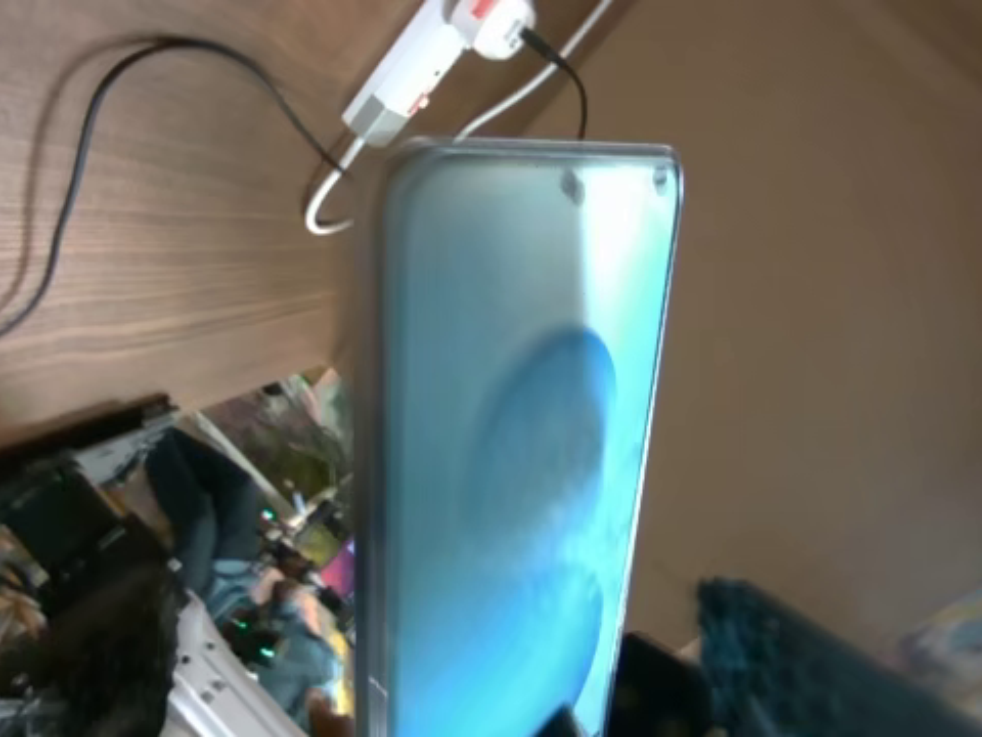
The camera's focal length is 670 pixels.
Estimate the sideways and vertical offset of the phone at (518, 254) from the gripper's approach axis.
right: 0.9 centimeters, up: 4.8 centimeters

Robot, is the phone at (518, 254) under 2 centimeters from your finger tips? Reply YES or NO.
NO

